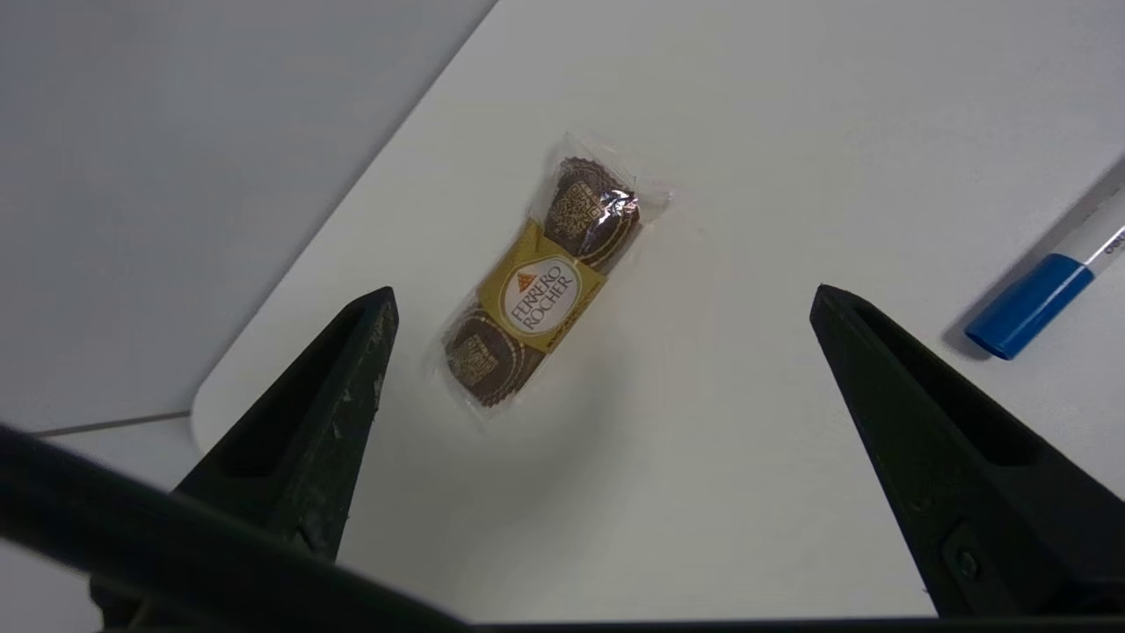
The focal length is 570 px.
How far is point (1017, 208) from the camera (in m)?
0.211
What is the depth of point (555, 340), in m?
0.245
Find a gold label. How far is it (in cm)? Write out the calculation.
Location: (540, 287)
Edges: (506, 330), (566, 252)
Apparent size = √((566 − 506)² + (330 − 252)²) = 98 px
True size ≈ 4.1 cm
Distance from the camera = focal length × true size ÷ apparent size = 570 × 4.1 ÷ 98 = 23.8 cm
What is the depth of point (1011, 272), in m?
0.211
